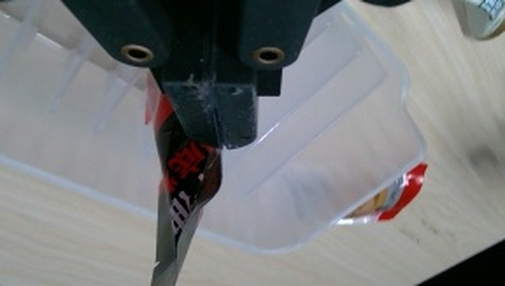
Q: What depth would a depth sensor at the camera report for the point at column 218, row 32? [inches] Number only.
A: 3.1
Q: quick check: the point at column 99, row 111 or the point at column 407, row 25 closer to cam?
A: point at column 99, row 111
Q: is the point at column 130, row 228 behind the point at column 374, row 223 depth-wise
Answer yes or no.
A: No.
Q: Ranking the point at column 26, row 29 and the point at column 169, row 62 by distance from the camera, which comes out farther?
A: point at column 26, row 29
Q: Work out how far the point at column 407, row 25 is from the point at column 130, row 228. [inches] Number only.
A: 11.5
